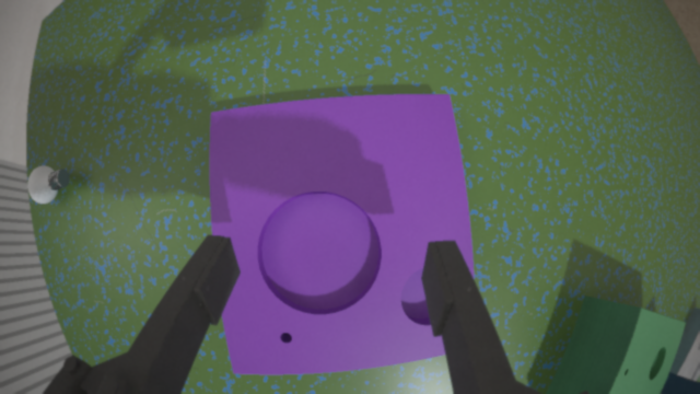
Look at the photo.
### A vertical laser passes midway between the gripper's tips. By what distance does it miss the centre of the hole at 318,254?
0.004 m

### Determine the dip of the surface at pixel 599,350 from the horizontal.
90°

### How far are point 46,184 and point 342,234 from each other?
0.186 m

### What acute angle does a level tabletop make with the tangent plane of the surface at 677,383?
90°

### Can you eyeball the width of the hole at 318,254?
0.052 m

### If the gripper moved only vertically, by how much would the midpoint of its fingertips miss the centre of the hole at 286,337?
0.043 m

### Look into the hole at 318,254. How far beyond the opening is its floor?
0.008 m

